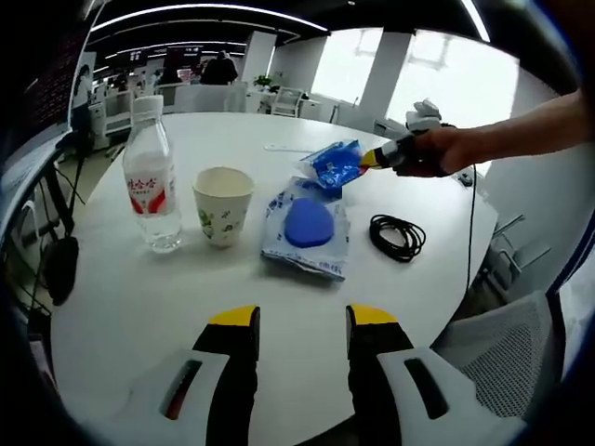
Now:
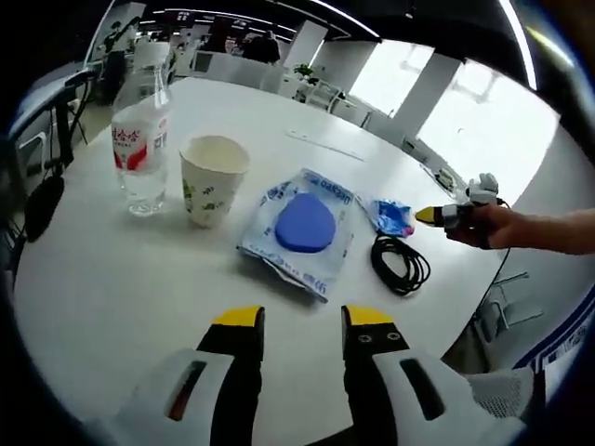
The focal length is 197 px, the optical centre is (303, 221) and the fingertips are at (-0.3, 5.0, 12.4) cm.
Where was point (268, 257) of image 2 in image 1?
[288, 256]
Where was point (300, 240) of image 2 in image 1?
[308, 237]
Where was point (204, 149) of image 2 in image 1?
[212, 180]
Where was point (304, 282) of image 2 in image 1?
[322, 269]
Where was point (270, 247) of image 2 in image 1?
[286, 248]
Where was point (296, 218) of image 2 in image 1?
[299, 221]
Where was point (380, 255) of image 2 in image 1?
[378, 233]
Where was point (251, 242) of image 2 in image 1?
[270, 248]
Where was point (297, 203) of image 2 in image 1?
[296, 207]
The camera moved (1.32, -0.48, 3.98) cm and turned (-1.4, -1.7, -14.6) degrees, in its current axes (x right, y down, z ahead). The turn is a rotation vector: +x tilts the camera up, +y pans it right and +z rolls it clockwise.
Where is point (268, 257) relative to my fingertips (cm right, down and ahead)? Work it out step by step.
Same point in image 1: (288, 256)
Lens distortion: too large to triangulate
Depth ~ 18.0 cm
Right of the camera ~ -3.3 cm
Down from the camera ~ 3.4 cm
From the fingertips = (right, down, depth) - fingertips = (-3.3, 3.4, 18.0) - (-0.3, 5.0, 12.4) = (-3.0, -1.6, 5.6) cm
Between the fingers? no
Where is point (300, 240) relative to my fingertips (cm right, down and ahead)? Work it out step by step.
Same point in image 1: (308, 237)
Lens distortion: small
Without the rotation = (308, 237) rotated by (1.4, 1.7, 14.6) degrees = (310, 234)
Parallax in x = 310 - 300 = 10 px
Pixels from centre = 310 - 303 = 7 px
Depth = (focal length * move right - pixels from centre * move ahead) / parallax = (197 * 1.32 - 7 * 3.98) / 10 = (260.04 - 27.86) / 10 = 232.18 / 10 = 23.2 cm
Right of the camera = (x - centre x) * depth / focal length = (300 - 303) * 23.2 / 197 = -0.4 cm
Down from the camera = (y - centre y) * depth / focal length = (240 - 221) * 23.2 / 197 = 2.2 cm
From the fingertips = (right, down, depth) - fingertips = (-0.4, 2.2, 23.2) - (-0.3, 5.0, 12.4) = (-0.1, -2.8, 10.8) cm
Between the fingers? no
